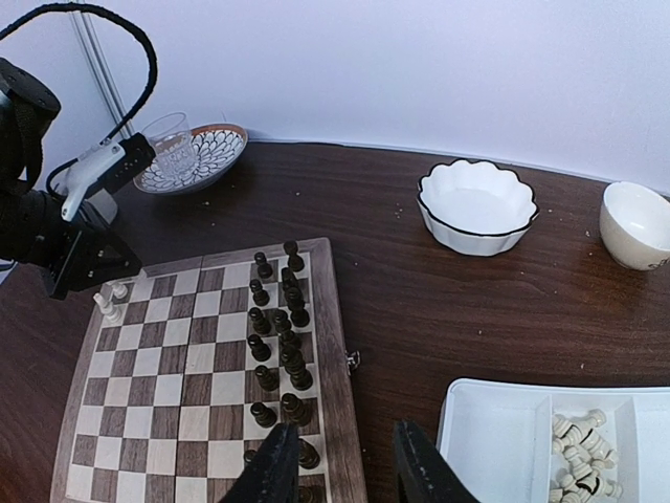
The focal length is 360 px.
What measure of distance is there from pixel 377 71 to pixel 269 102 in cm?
20.3

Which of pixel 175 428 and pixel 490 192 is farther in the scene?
pixel 490 192

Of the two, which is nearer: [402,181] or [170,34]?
[402,181]

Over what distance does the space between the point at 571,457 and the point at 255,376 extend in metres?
0.265

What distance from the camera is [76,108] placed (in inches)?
23.25

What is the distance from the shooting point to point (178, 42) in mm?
536

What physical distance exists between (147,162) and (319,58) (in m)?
0.349

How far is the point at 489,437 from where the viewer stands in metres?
0.236

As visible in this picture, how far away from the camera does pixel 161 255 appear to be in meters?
0.430

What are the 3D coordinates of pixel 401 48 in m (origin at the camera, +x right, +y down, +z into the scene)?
(0.088, -0.287, 0.450)

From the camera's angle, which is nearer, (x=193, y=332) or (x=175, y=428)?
(x=175, y=428)

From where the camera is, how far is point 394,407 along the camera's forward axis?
0.270 meters

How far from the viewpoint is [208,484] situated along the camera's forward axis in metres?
0.212

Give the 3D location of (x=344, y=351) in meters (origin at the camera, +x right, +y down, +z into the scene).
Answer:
(0.004, 0.086, 0.289)

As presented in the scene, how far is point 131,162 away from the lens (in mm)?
250

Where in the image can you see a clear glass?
(169, 137)

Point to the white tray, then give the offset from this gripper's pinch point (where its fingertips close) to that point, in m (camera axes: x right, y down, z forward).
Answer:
(492,441), offset (0.118, 0.096, 0.141)

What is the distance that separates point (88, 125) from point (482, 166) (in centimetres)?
79.7

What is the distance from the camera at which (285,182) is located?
0.507 m
